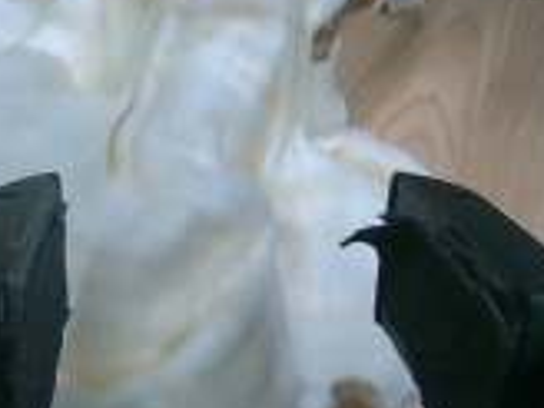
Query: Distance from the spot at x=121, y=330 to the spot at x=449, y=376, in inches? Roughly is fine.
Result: I'd say 2 inches.
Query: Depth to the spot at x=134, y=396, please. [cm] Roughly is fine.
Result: Close to 10 centimeters.
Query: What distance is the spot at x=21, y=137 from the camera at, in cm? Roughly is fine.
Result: Roughly 12 centimeters.
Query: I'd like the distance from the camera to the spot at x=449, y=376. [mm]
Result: 86 millimeters or so.
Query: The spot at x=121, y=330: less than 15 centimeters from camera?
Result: yes
